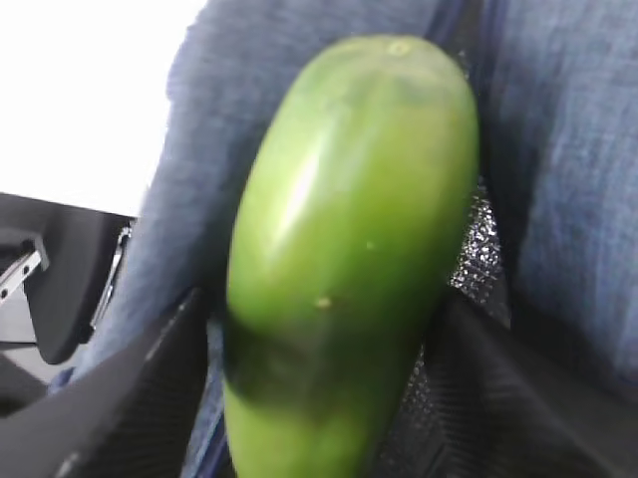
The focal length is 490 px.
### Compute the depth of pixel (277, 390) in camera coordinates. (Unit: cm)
10.2

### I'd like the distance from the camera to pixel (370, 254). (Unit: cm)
8.8

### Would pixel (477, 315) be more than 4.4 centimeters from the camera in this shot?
yes

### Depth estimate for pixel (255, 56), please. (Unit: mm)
110

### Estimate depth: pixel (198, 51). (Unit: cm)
10.8

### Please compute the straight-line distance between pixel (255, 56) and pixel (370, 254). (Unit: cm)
5.4

